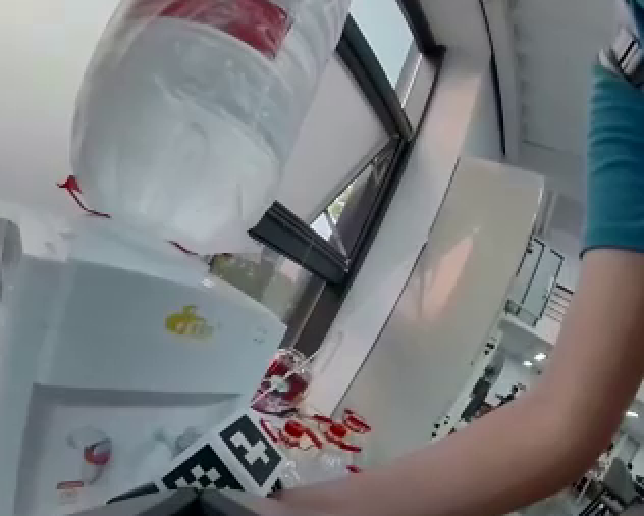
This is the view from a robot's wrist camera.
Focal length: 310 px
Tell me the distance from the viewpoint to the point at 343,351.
1541 mm
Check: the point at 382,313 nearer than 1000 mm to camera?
nope
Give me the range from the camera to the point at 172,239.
272 mm
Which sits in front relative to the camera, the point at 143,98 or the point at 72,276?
the point at 72,276
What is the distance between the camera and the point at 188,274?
259 mm
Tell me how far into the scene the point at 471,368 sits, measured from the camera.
1292 mm
